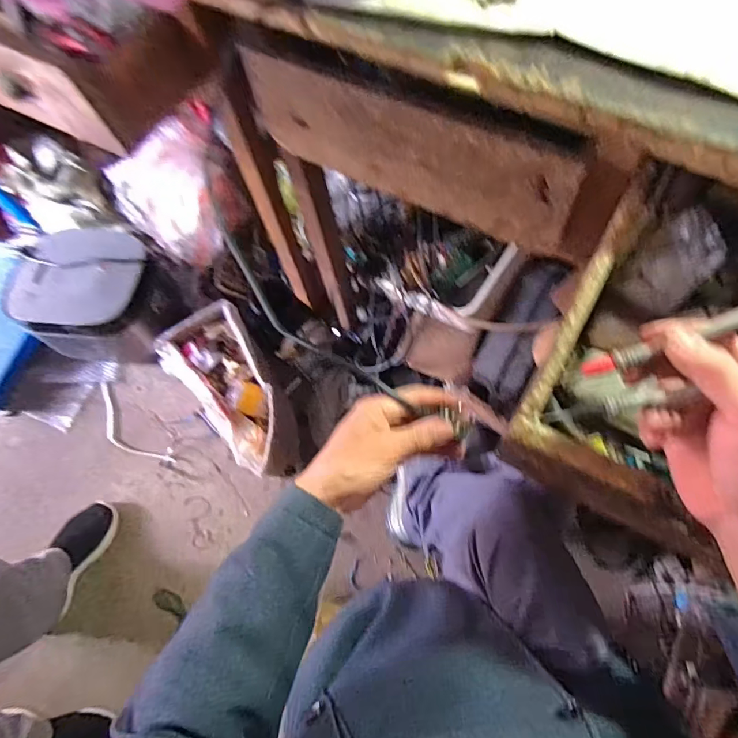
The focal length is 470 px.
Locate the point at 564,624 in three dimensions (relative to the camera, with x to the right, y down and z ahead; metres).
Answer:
(0.178, 0.233, 0.404)

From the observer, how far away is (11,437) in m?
1.162

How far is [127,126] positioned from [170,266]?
68.4 cm

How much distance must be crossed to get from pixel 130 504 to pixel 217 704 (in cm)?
87.8

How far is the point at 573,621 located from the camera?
407 mm

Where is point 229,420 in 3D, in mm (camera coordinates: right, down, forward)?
(-289, 110, 993)

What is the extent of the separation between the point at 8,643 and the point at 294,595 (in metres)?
0.858

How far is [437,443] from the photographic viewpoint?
0.395m

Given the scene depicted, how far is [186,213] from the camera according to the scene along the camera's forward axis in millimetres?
1154

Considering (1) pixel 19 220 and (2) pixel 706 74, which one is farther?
(1) pixel 19 220

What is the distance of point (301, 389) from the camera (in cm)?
110.4

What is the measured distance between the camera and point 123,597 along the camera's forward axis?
1024 mm

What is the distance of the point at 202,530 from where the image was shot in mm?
1056

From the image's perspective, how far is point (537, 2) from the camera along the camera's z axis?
1.280 ft

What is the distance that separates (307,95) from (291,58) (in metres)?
0.039

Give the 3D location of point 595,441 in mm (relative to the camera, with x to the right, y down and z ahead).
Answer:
(215, 69, 424)

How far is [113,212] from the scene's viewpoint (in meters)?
1.218

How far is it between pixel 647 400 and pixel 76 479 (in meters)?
1.343

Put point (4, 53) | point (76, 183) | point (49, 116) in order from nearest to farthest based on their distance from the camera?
point (4, 53) < point (49, 116) < point (76, 183)

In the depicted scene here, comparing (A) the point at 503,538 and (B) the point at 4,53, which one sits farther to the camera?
(B) the point at 4,53

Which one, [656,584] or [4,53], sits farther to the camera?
[656,584]

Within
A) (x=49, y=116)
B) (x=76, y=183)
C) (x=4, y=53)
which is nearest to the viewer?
(x=4, y=53)

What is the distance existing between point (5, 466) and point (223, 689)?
3.716 ft
